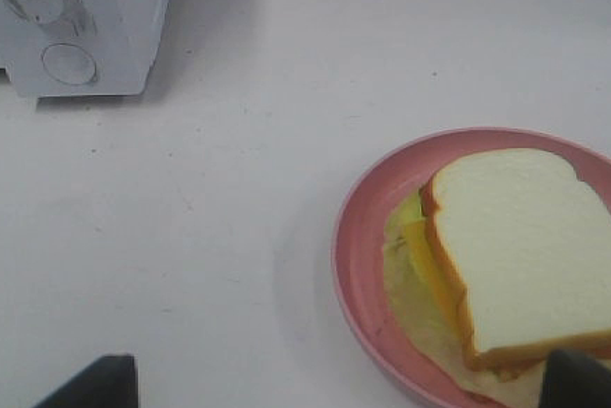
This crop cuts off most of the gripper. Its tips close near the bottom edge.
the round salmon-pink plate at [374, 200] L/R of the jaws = right
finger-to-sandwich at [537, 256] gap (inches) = 10.7
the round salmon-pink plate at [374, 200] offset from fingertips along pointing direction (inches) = 12.4
